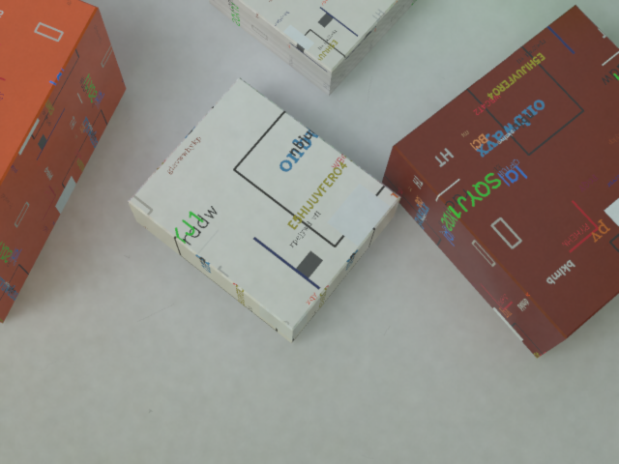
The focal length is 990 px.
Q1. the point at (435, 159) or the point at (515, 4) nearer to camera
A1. I'd say the point at (435, 159).

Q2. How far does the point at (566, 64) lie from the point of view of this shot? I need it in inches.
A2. 16.4 in or so.

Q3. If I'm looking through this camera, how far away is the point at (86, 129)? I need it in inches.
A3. 16.8 in from the camera.

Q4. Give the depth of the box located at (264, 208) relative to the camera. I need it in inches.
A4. It's 16.3 in away.

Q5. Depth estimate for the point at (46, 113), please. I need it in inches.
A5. Maybe 14.9 in.

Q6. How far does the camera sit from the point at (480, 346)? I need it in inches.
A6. Around 16.9 in.

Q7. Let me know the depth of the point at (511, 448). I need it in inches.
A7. 16.4 in, roughly.

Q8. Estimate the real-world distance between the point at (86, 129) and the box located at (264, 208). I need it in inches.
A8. Roughly 3.4 in.

